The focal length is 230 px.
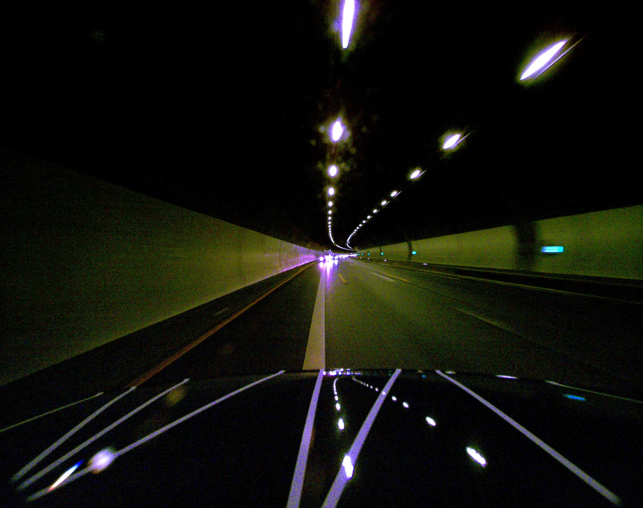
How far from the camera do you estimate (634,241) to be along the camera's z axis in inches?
361

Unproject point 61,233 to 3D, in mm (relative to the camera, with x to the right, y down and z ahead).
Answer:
(-4197, -375, 3623)

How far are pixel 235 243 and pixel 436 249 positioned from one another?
74.0ft

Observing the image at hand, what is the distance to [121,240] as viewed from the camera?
15.4 ft

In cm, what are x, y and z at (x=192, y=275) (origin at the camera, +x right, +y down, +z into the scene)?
(-419, 62, 727)

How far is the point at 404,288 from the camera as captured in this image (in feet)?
35.0

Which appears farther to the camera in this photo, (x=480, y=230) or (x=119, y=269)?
(x=480, y=230)

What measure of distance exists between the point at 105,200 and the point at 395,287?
10.7 m

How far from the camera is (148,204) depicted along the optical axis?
5197mm

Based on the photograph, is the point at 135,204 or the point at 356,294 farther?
the point at 356,294

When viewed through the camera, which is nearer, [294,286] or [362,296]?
[362,296]

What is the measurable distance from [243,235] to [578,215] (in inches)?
642

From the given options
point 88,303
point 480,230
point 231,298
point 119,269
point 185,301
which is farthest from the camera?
point 480,230

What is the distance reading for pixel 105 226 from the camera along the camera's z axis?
170 inches

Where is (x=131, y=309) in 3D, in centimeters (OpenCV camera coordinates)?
(-409, 114, 483)

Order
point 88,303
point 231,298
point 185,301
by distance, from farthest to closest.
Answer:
point 231,298 → point 185,301 → point 88,303

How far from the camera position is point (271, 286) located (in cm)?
1201

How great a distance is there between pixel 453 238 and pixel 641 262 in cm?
1302

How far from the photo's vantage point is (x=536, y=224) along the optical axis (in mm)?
13078

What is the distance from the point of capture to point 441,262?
24.2 meters

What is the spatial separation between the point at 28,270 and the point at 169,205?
3.01 m

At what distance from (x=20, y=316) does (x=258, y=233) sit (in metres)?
10.6

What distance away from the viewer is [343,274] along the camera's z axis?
1862 cm
